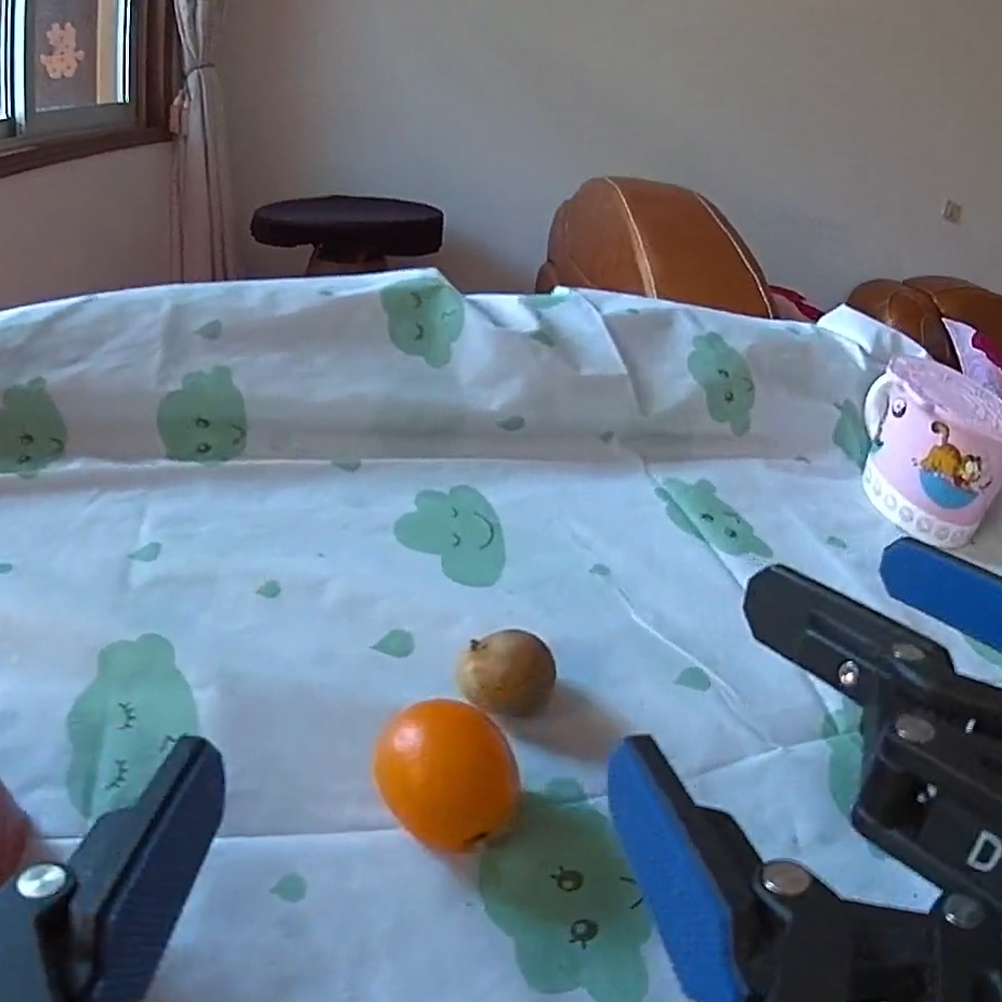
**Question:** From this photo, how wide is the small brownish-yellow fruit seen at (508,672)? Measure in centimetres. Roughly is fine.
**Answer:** Approximately 3cm.

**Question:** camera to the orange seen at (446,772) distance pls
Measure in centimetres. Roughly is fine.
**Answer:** I'd estimate 15cm.

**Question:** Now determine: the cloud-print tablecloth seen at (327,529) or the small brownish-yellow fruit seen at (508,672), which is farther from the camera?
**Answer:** The farther one is the cloud-print tablecloth.

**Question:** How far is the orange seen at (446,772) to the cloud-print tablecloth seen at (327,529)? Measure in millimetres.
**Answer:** I get 136mm.

